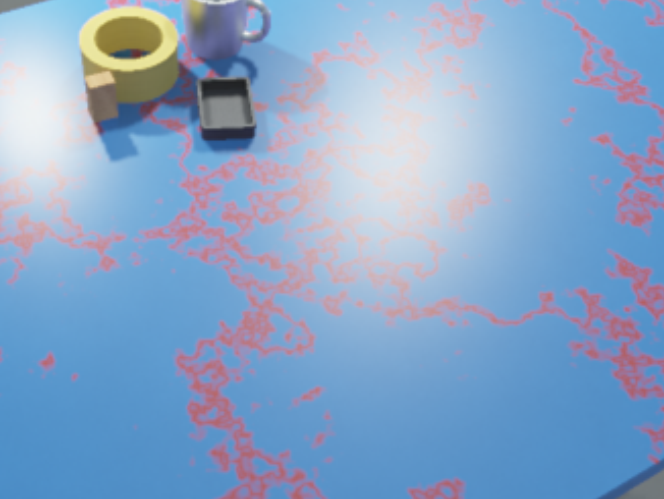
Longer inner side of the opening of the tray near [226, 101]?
7 cm

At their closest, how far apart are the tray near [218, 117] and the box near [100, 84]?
9 cm

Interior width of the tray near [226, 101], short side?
5 cm

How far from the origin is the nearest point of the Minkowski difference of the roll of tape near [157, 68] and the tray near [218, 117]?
3 cm

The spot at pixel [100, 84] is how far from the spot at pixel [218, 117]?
13 cm

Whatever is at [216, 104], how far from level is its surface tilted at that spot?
0°

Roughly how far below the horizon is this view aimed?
51°

